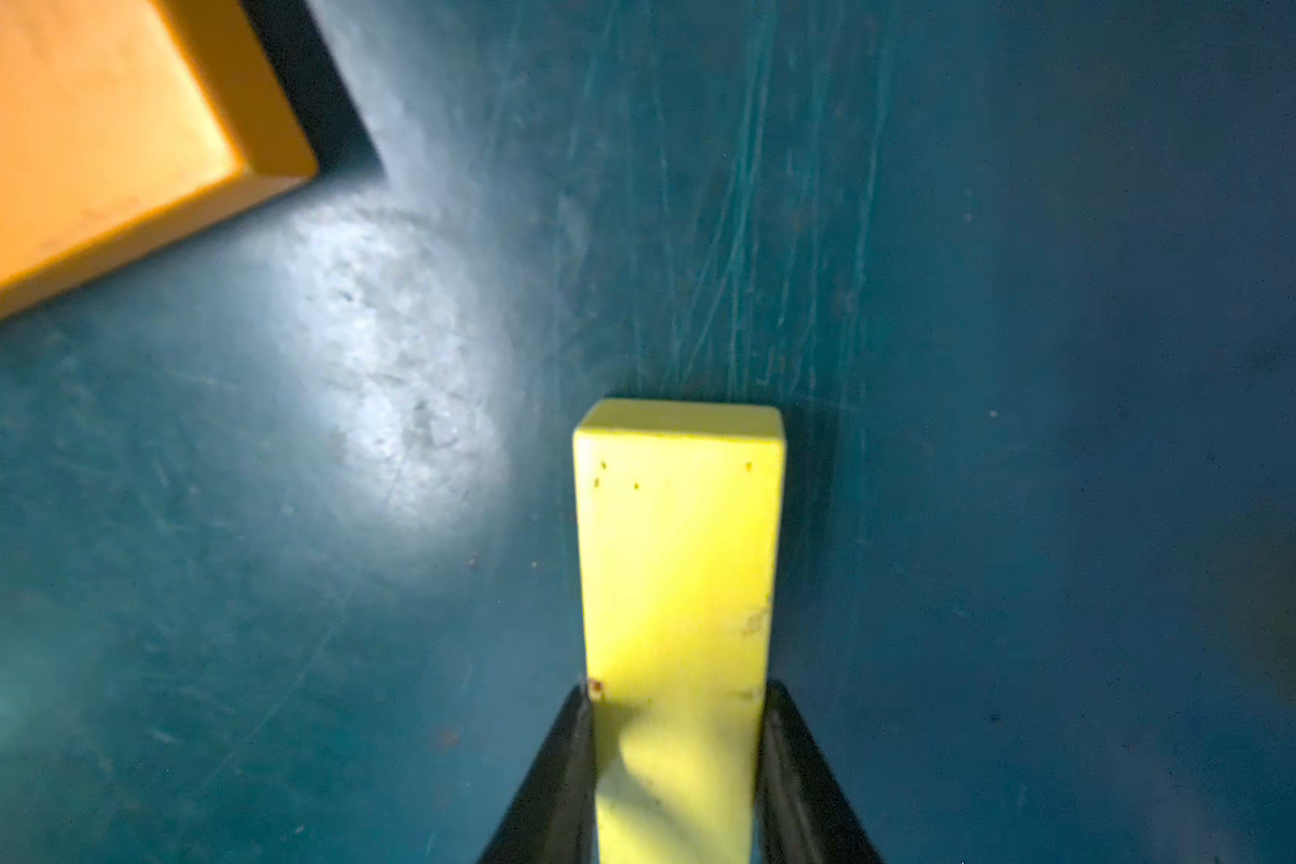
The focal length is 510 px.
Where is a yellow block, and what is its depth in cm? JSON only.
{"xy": [678, 469], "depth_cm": 7.1}
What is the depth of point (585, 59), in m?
0.070
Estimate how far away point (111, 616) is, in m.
0.105
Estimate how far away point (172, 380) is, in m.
0.088
